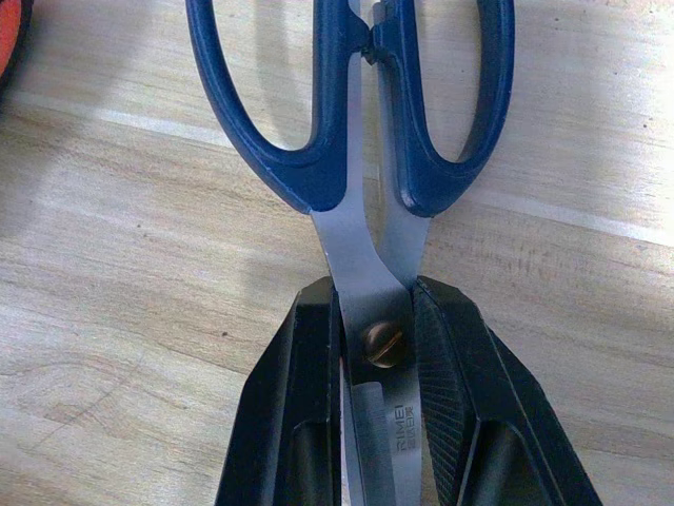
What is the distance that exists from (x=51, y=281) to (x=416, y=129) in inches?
4.26

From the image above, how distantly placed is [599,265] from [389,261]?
62 mm

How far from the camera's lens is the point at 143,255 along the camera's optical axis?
0.382ft

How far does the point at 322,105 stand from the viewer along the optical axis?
0.09 m

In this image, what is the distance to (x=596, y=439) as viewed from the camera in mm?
103

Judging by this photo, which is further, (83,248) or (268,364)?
(83,248)

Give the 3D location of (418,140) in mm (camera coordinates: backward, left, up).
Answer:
(-94, -19, 26)

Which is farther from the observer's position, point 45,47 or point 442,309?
point 45,47

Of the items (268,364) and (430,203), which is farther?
(430,203)

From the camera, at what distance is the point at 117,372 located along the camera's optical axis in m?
0.11

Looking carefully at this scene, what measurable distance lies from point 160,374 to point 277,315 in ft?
0.12

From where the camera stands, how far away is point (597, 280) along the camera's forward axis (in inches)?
4.36

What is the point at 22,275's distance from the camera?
0.384 ft

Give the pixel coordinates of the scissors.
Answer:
[368, 347]

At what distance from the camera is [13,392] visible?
111 millimetres

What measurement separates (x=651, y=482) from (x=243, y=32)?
6.61 inches

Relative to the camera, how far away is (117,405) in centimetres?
11.0

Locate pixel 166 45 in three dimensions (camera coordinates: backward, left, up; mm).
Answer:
(-128, 53, 65)
